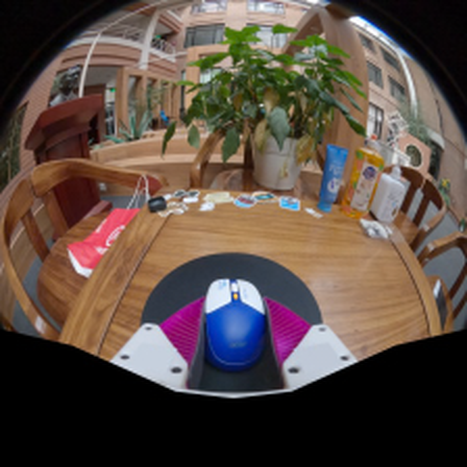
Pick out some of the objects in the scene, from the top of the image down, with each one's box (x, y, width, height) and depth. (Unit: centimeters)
1. white plant pot: [252, 136, 50, 54]; 75.9 cm
2. blue tube: [317, 144, 31, 69]; 32.0 cm
3. orange liquid bottle: [342, 144, 42, 75]; 34.2 cm
4. sticker: [252, 192, 25, 10]; 43.5 cm
5. sticker: [204, 192, 29, 12]; 42.2 cm
6. sticker: [233, 194, 23, 14]; 41.3 cm
7. sticker: [279, 196, 21, 15]; 41.7 cm
8. small black case: [148, 196, 19, 17]; 35.4 cm
9. red paper bag: [67, 208, 73, 69]; 38.5 cm
10. black round mouse pad: [142, 252, 179, 140]; 23.1 cm

